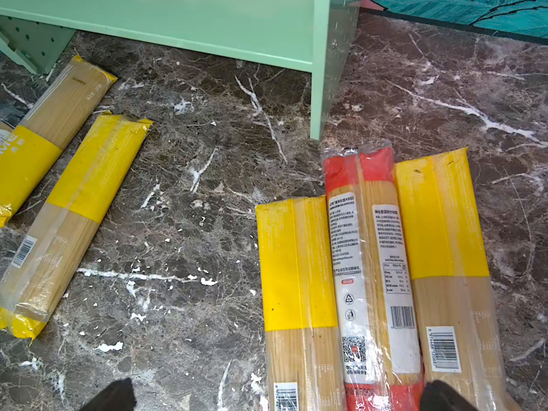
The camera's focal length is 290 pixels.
Can you estimate how far pixel (40, 260) is from pixel (185, 261)? [centimetres] No need to be exact. -> approx. 18 centimeters
Which one is more in the foreground, pixel (174, 403) or pixel (515, 117)? -> pixel (174, 403)
How far back from pixel (185, 261) is pixel (183, 119) along the optical axis? [centimetres] No need to be exact. -> approx. 9 centimeters
Pixel (40, 260) is how far from the camera? [centimetres] No need to be exact. -> approx. 36 centimeters
What's the range from the camera to pixel (322, 48)? [centimetres] No need to be exact. -> approx. 27 centimeters
How far is pixel (174, 403) located from pixel (515, 117)? [centimetres] No need to be exact. -> approx. 54 centimeters
Is pixel (323, 300) less than 55 centimeters away from where the picture was taken? True or false? -> true
